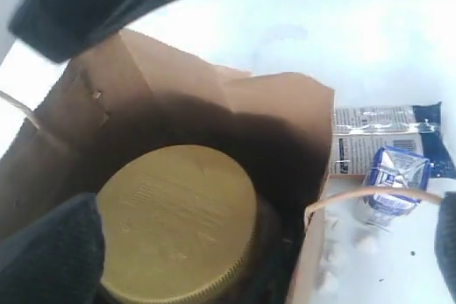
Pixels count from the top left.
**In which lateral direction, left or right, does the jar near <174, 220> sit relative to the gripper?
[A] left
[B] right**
A

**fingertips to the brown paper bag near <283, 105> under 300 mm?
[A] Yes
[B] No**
A

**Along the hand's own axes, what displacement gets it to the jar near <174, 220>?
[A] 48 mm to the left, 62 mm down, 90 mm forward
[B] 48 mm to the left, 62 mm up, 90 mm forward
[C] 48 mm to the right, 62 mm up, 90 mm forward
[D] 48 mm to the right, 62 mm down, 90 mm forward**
A

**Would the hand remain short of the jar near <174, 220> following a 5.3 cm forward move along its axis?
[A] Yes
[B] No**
A

